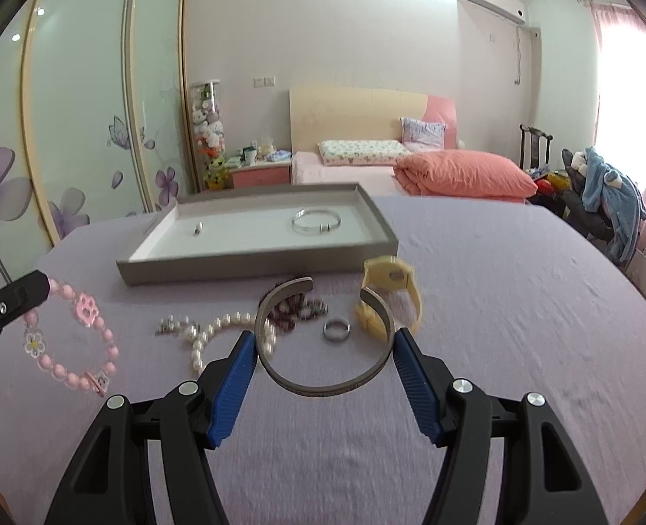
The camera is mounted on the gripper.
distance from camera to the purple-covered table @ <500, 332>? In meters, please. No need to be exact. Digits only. 0.20
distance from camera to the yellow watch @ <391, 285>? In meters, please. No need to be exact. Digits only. 0.24
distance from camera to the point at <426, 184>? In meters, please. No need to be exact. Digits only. 1.15
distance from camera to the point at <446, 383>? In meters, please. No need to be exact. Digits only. 0.07
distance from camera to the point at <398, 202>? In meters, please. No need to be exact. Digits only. 0.45
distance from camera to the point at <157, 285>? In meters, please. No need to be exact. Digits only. 0.27
